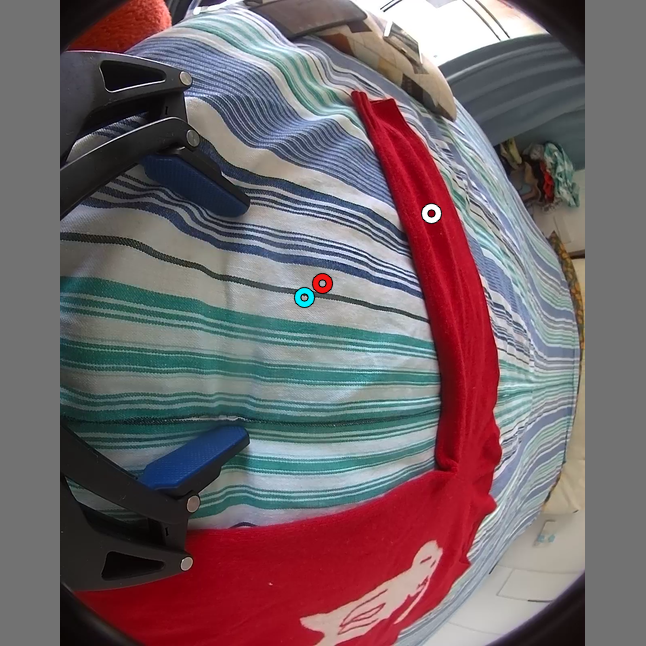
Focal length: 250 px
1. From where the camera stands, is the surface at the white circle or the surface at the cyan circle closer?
surface at the cyan circle
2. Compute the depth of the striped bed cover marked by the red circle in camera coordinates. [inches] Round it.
4
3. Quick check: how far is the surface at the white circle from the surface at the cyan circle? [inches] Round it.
5
